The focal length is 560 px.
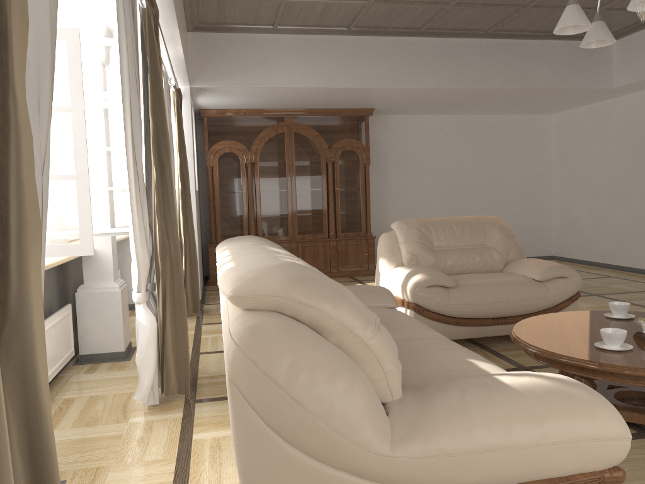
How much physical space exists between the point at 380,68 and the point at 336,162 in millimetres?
1719

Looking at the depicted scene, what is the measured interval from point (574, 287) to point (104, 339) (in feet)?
10.9

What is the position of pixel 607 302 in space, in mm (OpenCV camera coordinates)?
(2730, 582, 5351)

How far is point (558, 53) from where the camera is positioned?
21.6 feet

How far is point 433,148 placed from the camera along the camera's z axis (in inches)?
334

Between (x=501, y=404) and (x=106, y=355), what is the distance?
3.20 metres

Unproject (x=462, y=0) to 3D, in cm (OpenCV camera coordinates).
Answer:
(132, -227, 527)

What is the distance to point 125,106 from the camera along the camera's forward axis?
8.19 feet

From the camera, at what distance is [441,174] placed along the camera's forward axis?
8.52 metres

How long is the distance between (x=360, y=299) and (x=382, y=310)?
0.20 m

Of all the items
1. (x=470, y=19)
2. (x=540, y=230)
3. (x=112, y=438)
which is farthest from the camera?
(x=540, y=230)

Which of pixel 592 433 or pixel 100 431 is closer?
pixel 592 433

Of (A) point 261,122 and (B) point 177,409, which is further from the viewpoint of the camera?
(A) point 261,122

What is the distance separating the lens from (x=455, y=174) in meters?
8.57

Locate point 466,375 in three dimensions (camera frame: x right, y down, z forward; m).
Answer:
(0.47, 0.44, 1.84)

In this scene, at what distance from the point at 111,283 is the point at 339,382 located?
3.01 metres

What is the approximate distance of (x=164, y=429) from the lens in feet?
8.82

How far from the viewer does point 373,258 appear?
25.5ft

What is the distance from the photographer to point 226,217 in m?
7.40

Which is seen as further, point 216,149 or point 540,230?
point 540,230

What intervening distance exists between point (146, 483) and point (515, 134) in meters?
7.96

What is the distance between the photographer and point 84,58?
3.79 m

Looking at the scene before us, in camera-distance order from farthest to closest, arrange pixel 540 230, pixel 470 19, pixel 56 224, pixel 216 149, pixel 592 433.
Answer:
pixel 540 230
pixel 216 149
pixel 470 19
pixel 56 224
pixel 592 433
